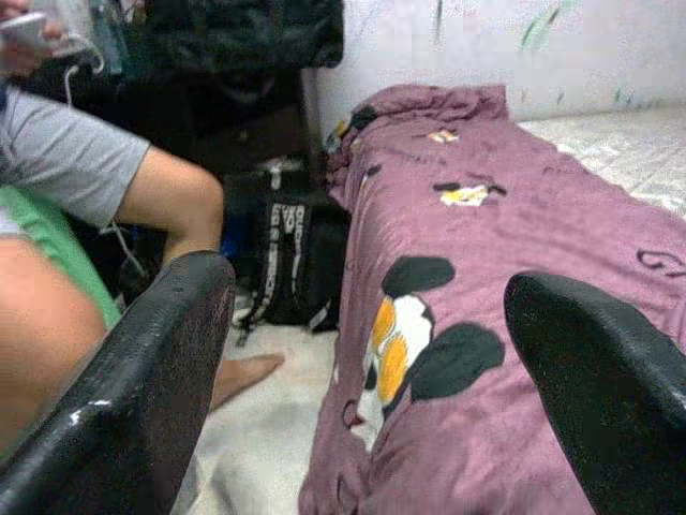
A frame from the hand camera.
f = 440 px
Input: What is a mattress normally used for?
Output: Sleeping or lying on
Input: Please compare point [613, 472] and point [14, 372] and say which is nearer to the camera.
Output: point [613, 472]
Input: does point [412, 380] sit closer to the lens than point [449, 452] does
Write 1 for yes and 0 for no.
Output: 0
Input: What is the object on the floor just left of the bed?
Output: A black bag
Input: Between point [339, 452] and the black bag at pixel [284, 264], which is further from where the shot was taken?
Output: the black bag at pixel [284, 264]
Input: From where this photo was taken, how far away is point [316, 298]?
Output: about 45.2in
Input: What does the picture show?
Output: A bedroom with a purple patterned blanket over a mattress, a person sitting on the left, dark bags behind, and two black gripper fingers in front.
